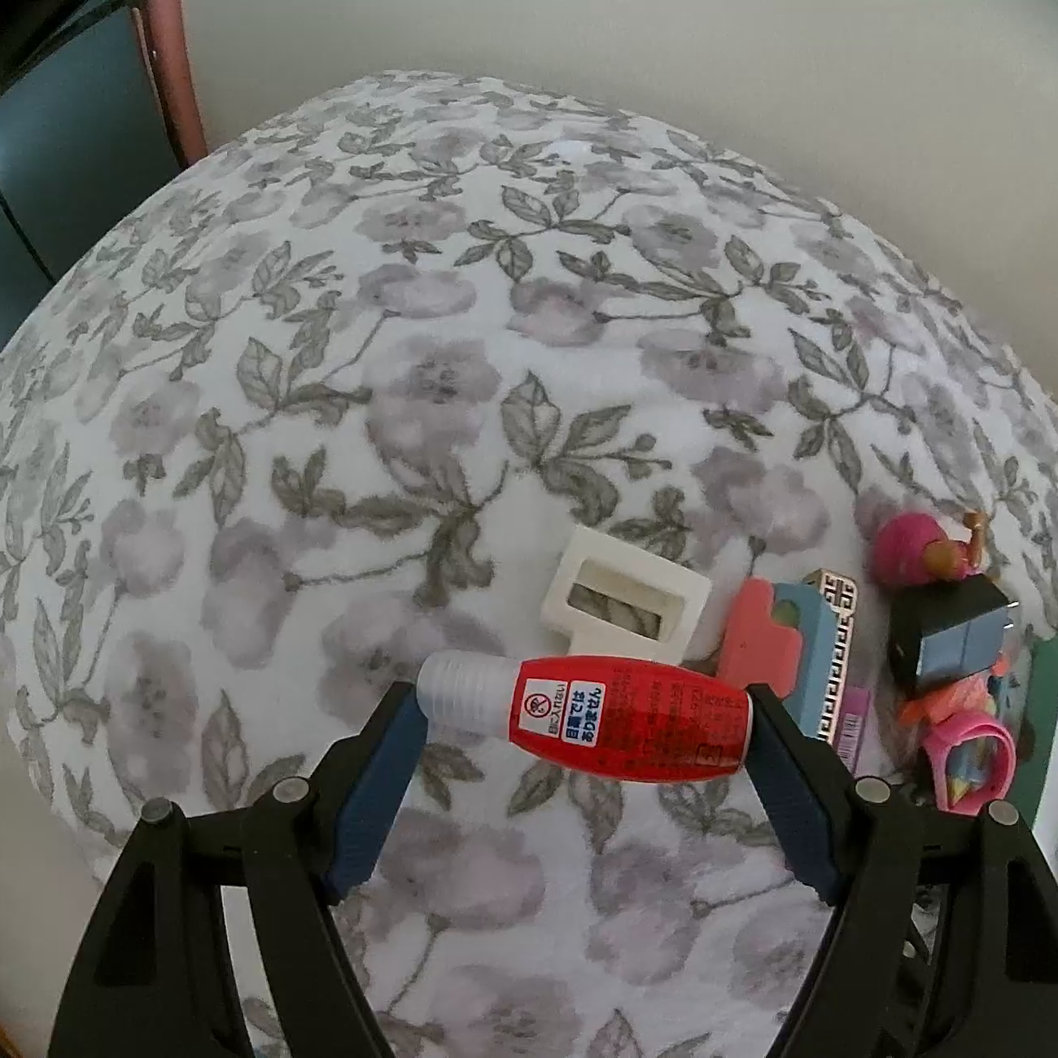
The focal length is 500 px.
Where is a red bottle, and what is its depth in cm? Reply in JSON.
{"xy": [617, 718], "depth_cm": 9.9}
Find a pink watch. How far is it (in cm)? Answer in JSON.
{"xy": [960, 729], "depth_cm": 15.5}
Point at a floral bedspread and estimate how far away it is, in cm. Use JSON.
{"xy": [304, 435], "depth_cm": 19.5}
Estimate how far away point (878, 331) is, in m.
0.262
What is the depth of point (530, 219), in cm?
25.8
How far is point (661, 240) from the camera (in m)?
0.262
